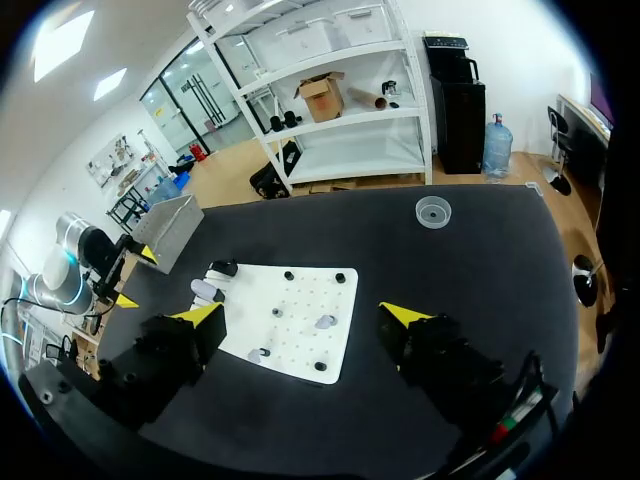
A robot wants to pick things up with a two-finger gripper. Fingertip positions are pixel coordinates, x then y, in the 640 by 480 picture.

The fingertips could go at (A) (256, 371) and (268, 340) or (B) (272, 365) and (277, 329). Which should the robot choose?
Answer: A

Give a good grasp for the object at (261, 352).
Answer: [[260, 374], [264, 339]]

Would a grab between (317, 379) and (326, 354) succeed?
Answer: Yes

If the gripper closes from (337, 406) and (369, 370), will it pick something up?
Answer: No

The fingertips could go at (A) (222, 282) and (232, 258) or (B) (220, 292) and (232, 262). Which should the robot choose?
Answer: A

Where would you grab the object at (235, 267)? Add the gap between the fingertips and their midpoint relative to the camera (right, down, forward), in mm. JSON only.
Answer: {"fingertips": [[219, 284], [231, 256]], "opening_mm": 62, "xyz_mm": [-155, 69, 374]}

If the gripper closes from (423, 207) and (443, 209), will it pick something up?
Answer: No

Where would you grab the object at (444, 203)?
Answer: [[409, 210], [456, 216]]

